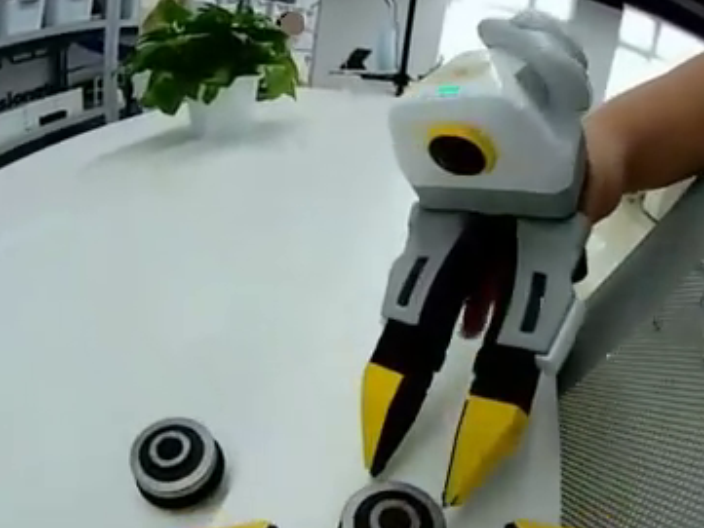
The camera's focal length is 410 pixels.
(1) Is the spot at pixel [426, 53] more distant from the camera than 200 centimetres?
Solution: Yes
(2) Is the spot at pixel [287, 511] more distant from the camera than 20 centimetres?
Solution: No
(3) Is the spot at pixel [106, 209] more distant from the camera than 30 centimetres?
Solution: Yes
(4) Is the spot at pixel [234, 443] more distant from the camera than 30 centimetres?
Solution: No
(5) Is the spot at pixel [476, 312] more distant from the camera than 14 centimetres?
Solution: Yes
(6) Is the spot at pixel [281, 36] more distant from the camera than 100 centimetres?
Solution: No
